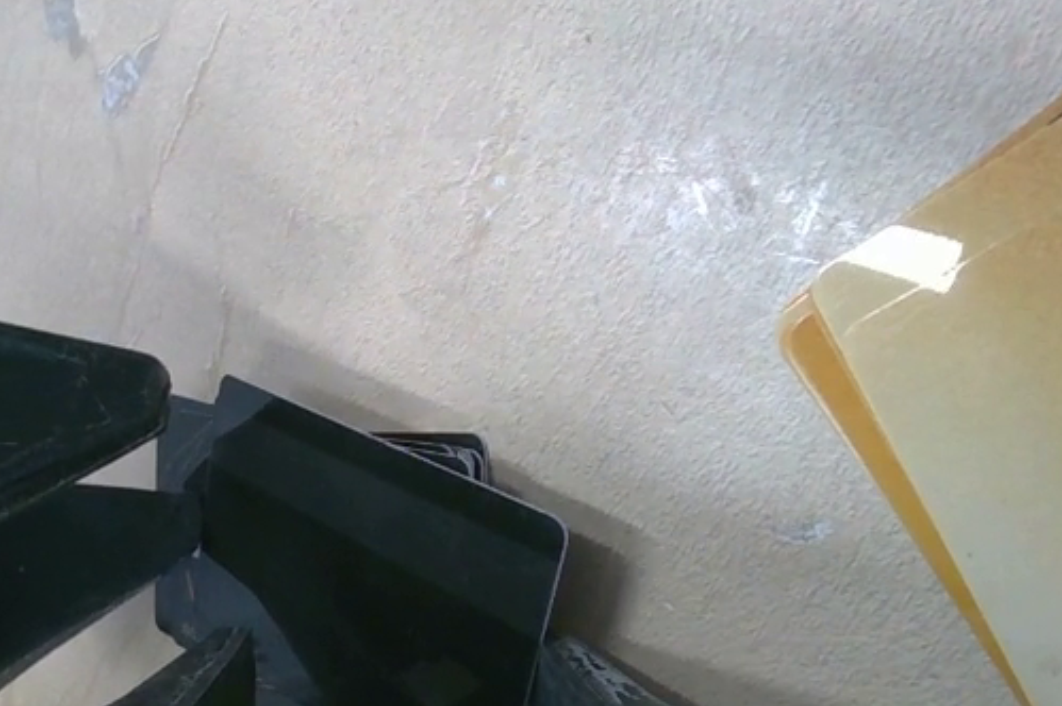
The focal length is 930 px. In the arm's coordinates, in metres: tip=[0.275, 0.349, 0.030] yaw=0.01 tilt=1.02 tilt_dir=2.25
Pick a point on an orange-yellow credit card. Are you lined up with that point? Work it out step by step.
Orange-yellow credit card: at (1037, 341)
Going straight down, the gripper lands at: (441, 643)
Error right in the picture ~ 0.084 m
Error up in the picture ~ 0.046 m
Picture right, in the arm's axes = (cos(yaw), sin(yaw)) = (cos(0.01), sin(0.01)) = (1.000, 0.010)
Picture up, in the arm's axes = (-sin(yaw), cos(yaw)) = (-0.010, 1.000)
Move = error right * picture right + error up * picture up = 0.084 * (1.000, 0.010) + 0.046 * (-0.010, 1.000) = (0.084, 0.047) m
Target = tip + move = (0.275, 0.349) + (0.084, 0.047) = (0.359, 0.396) m
Length of the move = sqrt(0.084**2 + 0.047**2) = 0.096 m
Lined up (within 0.02 m)? 0.096 >= 0.02, so no
